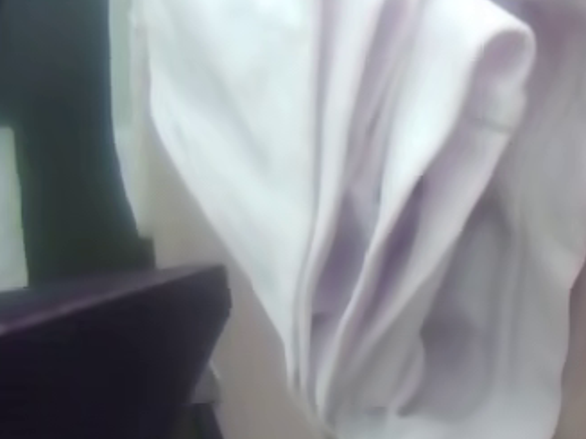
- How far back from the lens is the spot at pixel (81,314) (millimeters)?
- The spot at pixel (81,314) lies at roughly 71 millimetres from the camera.
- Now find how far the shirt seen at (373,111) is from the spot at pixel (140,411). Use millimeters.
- The distance of the spot at pixel (140,411) from the shirt seen at (373,111) is about 63 millimetres.
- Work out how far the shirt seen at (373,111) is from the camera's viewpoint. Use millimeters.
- From the lens, the shirt seen at (373,111) is about 106 millimetres away.
